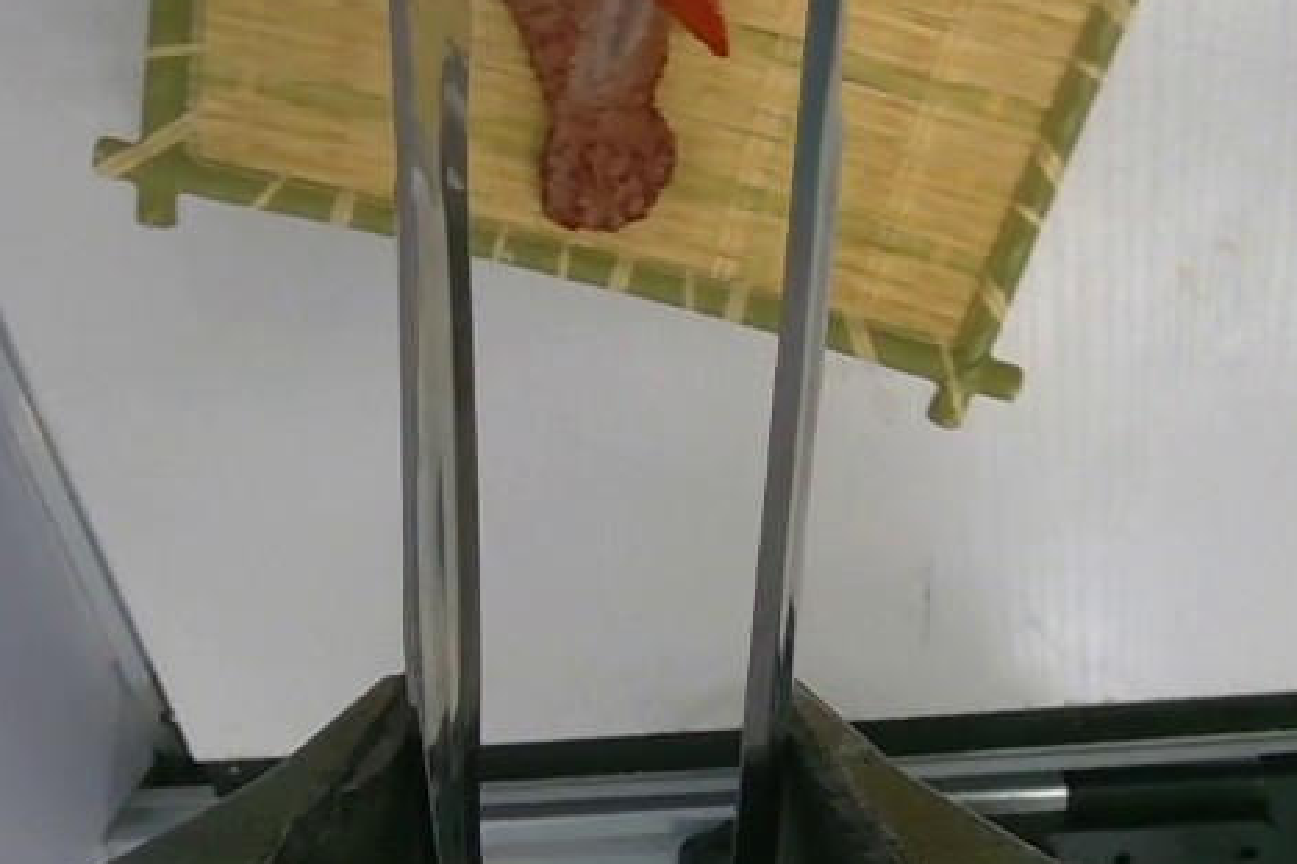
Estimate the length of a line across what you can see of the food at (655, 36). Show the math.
Real size ≈ 4.4 cm
Endpoints: (534, 70), (724, 18)
Size in pixels = √((724 − 534)² + (70 − 18)²) = 197 px
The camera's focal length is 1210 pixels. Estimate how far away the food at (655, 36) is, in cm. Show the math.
Distance = focal length × real size / size in pixels = 1210 × 4.4 / 197 = 27.0 cm
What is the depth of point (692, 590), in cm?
36.2
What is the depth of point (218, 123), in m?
0.28
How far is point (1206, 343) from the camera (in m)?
0.31
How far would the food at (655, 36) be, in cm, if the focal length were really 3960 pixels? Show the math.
Distance = focal length × real size / size in pixels = 3960 × 4.4 / 197 = 88.4 cm
